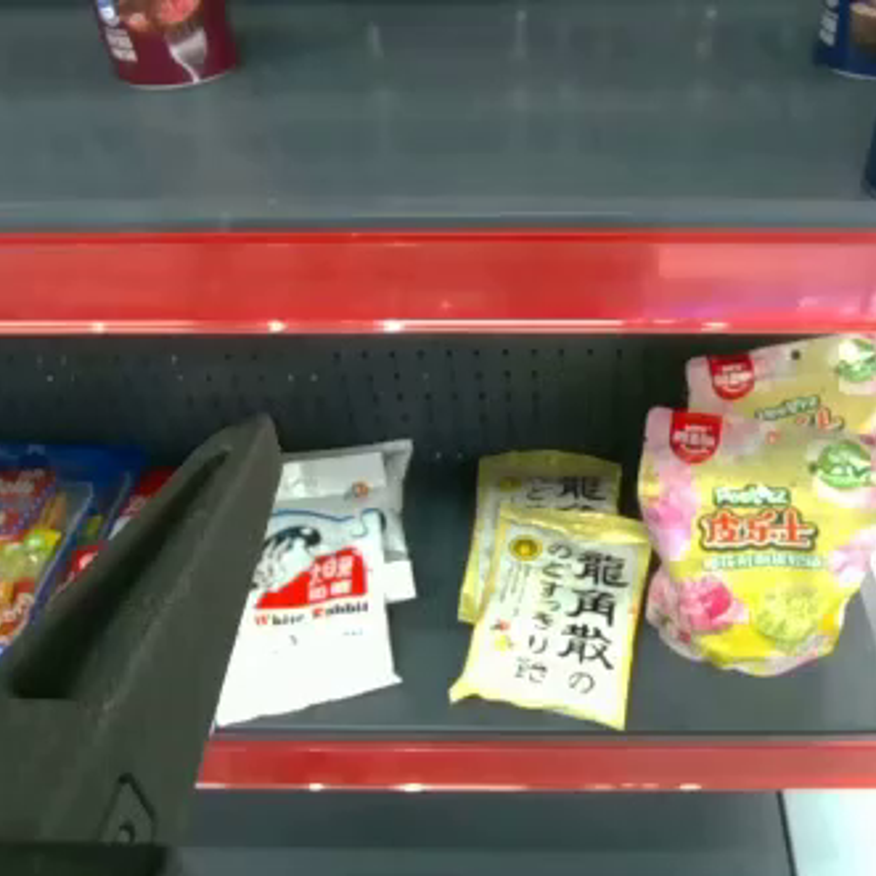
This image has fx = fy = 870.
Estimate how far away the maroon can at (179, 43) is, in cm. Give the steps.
Actual size ≈ 6.1 cm
Edges: (107, 43), (234, 43)
Size in pixels = 234 - 107 = 127 px
Distance from the camera = focal length × actual size / size in pixels = 870 × 6.1 / 127 = 41.8 cm
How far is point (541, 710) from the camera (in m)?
0.657
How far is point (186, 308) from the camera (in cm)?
34.2
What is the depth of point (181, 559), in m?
0.095
